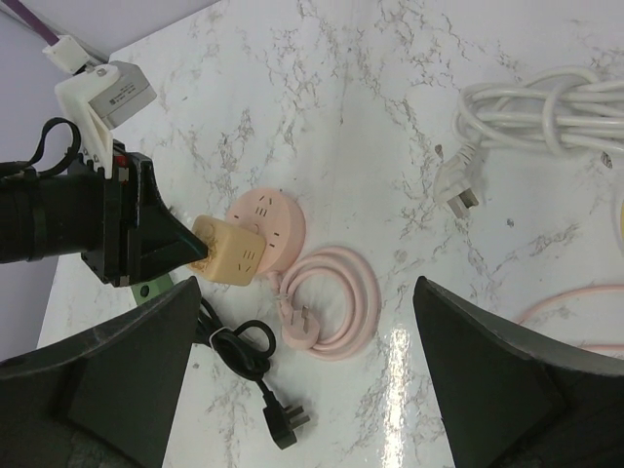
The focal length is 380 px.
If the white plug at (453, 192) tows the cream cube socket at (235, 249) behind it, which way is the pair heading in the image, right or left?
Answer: Right.
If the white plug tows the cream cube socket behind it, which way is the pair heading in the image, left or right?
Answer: Right.
